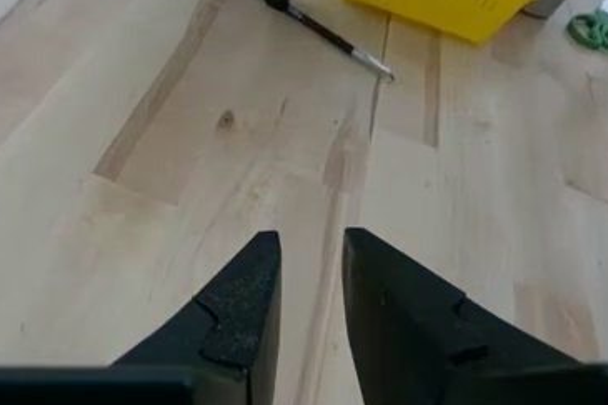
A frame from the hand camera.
* **end effector to the thin dark brush at (x=333, y=40) axial:** 0.290 metres
* **fingertip-to-thin dark brush at (x=333, y=40) lateral offset:** right by 0.039 metres
